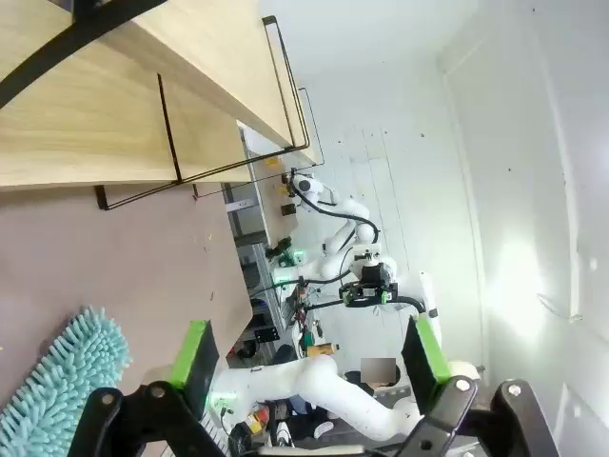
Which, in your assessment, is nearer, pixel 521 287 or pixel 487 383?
pixel 521 287

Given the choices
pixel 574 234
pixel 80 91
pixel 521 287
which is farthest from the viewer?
pixel 521 287

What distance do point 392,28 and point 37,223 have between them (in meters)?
2.927

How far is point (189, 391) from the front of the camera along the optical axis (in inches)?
3.92

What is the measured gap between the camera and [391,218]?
12.470 ft

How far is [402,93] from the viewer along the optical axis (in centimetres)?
349.2

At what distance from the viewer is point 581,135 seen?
4.696ft

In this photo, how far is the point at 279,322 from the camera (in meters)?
2.236

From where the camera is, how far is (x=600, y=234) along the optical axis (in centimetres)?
144.3

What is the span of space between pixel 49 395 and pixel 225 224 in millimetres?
884

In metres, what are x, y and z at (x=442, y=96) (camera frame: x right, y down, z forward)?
(1.526, -1.513, 3.396)

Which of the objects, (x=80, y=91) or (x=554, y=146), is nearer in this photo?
(x=80, y=91)

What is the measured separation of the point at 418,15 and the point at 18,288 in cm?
288.9

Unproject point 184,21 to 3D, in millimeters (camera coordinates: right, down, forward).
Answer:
(-51, -91, 122)

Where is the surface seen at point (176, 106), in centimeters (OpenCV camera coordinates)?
(-20.9, -20.9, 51.2)

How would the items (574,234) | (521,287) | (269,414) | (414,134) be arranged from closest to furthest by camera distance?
(269,414) → (574,234) → (521,287) → (414,134)

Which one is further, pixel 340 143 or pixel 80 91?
pixel 340 143

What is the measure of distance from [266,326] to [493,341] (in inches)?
109.91

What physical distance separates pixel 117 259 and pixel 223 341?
428mm

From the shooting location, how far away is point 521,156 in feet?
7.209

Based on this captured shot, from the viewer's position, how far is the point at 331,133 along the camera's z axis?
375.8 centimetres

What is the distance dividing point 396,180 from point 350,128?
0.772 metres

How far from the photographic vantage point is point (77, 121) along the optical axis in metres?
0.273
